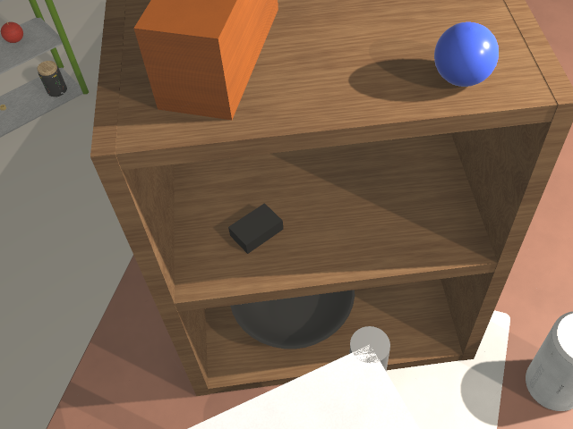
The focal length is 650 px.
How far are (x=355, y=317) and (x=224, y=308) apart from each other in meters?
0.163

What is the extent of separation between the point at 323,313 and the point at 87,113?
5.535 ft

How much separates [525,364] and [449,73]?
1.515ft

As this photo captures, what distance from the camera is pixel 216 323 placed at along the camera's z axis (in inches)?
31.39

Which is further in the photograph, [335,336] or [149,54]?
[335,336]

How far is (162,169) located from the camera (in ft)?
2.005

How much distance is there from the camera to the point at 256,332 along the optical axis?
75.9cm

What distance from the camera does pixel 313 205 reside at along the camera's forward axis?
0.646 metres

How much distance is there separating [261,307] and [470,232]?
29.4cm

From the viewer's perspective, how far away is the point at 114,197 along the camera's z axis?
46.2 centimetres

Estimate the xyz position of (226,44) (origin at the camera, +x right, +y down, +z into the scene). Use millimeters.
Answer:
(-37, -106, 405)

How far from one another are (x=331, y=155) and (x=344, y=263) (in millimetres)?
135

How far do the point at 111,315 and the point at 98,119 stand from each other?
0.440m

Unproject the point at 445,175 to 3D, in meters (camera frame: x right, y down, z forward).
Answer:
(0.163, -0.040, 0.660)

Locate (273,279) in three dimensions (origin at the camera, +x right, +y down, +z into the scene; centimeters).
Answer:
(-1.2, 6.0, 59.7)

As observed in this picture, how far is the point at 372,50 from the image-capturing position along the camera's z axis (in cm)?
47.8

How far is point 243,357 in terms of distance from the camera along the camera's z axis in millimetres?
768

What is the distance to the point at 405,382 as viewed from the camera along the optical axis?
75.4cm

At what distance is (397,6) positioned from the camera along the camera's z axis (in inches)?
20.01
